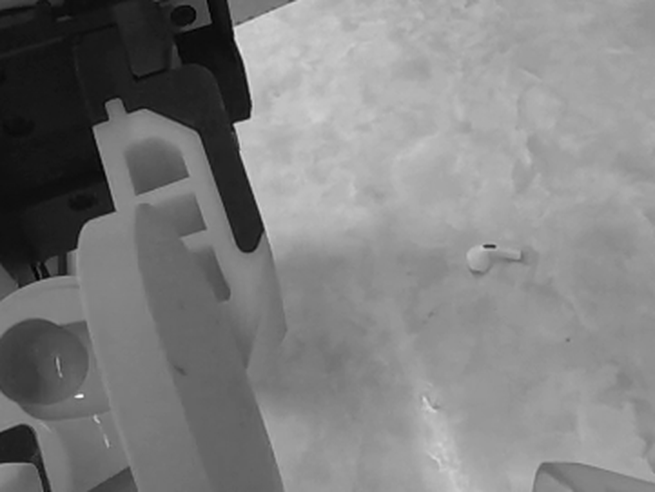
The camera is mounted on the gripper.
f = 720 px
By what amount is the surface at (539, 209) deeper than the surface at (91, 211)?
294 mm
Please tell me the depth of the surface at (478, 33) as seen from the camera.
585 mm
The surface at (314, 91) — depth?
600 mm
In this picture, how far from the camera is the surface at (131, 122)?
134 mm
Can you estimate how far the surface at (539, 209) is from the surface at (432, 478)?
187 mm
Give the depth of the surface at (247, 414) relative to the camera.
103 mm
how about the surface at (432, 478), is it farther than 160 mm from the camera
Yes
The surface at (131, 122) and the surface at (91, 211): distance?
49 mm
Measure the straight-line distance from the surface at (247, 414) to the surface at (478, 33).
537 mm
